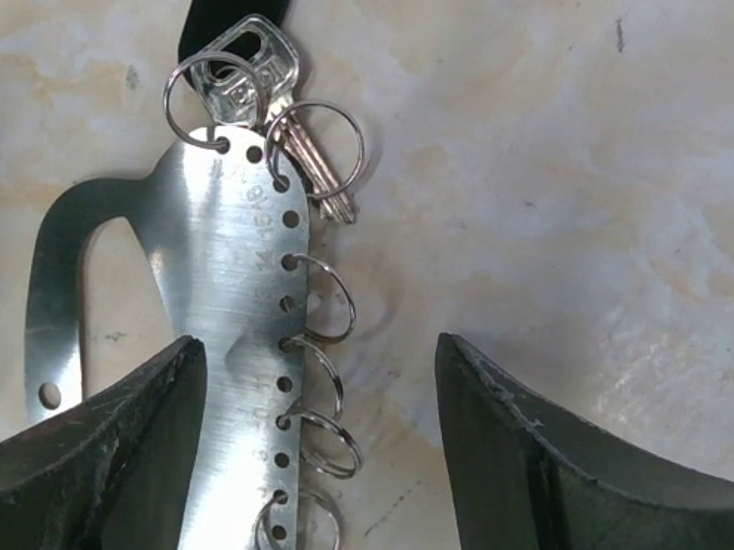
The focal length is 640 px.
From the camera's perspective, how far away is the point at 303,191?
15.5cm

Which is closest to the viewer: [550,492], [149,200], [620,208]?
[550,492]

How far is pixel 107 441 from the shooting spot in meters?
0.085

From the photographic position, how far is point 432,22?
0.145 meters

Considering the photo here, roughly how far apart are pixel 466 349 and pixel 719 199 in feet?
0.204

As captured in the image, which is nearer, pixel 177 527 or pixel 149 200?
pixel 177 527

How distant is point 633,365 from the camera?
0.145m

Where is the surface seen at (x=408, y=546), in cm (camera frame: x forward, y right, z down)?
(16.2, 1.0, 6.8)

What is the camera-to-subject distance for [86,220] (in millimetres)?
168

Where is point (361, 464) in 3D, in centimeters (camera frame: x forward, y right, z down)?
(16.2, -0.2, 4.8)

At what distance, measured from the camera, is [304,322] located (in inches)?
6.29

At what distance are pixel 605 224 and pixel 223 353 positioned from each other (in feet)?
0.320

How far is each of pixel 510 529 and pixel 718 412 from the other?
0.253ft

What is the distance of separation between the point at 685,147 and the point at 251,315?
107mm

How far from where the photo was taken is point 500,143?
14.5 cm

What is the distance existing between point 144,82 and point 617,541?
0.487ft

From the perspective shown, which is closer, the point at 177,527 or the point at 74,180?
the point at 177,527

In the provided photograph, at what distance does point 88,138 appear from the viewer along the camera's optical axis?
166 millimetres

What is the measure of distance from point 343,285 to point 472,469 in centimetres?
5.7

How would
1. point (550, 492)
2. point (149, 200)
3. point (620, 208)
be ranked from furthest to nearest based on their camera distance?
1. point (149, 200)
2. point (620, 208)
3. point (550, 492)

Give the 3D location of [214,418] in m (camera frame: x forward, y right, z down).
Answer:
(0.168, -0.040, 0.038)

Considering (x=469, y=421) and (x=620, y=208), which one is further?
(x=620, y=208)

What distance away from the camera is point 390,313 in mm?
155
